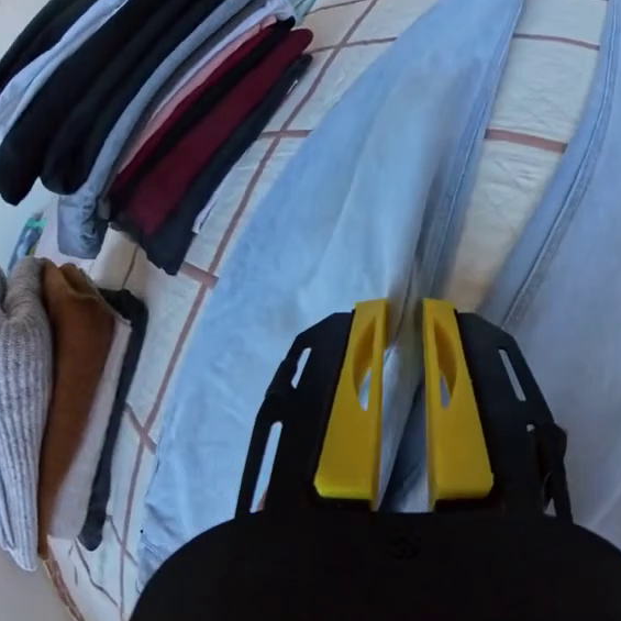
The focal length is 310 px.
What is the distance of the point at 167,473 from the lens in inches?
13.23

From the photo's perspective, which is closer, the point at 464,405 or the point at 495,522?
the point at 495,522

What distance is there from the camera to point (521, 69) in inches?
8.84

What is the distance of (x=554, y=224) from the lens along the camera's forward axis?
178mm

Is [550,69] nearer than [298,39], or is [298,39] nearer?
[550,69]

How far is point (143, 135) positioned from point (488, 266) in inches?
15.45

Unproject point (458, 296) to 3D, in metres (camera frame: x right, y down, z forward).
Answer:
(0.109, -0.011, 0.208)

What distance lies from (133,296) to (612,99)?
25.28 inches

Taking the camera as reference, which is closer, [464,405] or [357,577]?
[357,577]

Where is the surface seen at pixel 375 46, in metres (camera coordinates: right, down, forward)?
(0.073, -0.405, 0.363)

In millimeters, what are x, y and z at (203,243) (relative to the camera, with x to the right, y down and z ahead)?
(-145, -87, 403)

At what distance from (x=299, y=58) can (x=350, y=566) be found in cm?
55.2

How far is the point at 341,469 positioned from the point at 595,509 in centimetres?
19.2

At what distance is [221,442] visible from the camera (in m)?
0.300

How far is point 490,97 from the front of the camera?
9.14 inches

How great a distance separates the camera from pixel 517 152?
20.7 centimetres

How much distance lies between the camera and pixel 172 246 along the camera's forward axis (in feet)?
1.346

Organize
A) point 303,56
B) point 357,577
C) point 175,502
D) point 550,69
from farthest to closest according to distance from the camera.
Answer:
1. point 303,56
2. point 175,502
3. point 550,69
4. point 357,577

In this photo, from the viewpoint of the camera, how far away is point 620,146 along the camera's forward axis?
14.7cm

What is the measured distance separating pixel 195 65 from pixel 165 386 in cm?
38.7

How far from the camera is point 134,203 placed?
352 mm

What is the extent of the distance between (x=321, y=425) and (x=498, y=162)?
0.867 ft

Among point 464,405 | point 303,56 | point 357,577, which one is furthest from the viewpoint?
point 303,56
